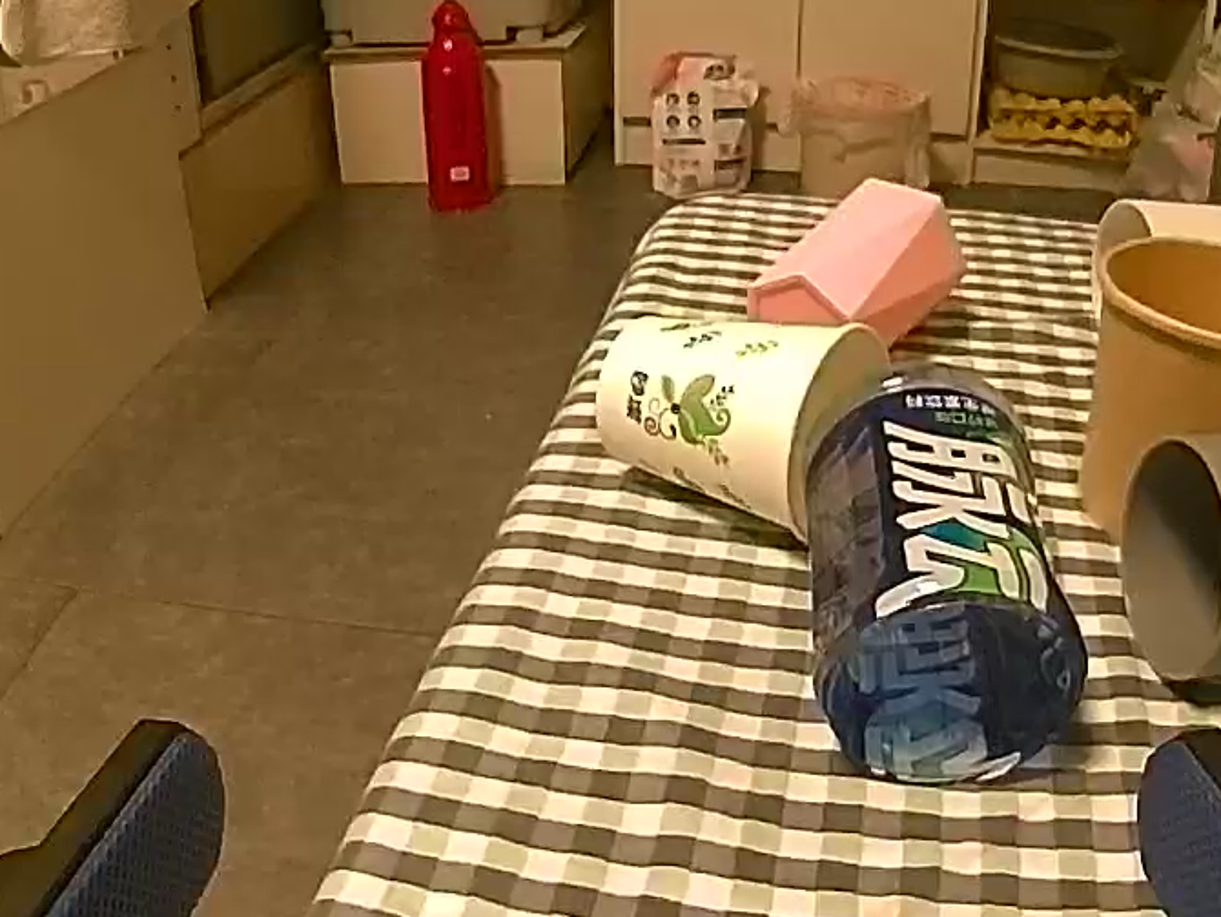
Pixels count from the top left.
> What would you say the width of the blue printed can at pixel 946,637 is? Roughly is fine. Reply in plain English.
Just about 6 cm.
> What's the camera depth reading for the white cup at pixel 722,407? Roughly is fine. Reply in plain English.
The camera is 34 cm from the white cup at pixel 722,407.
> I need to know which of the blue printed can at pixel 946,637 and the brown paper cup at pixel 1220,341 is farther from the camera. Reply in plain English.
The more distant is the brown paper cup.
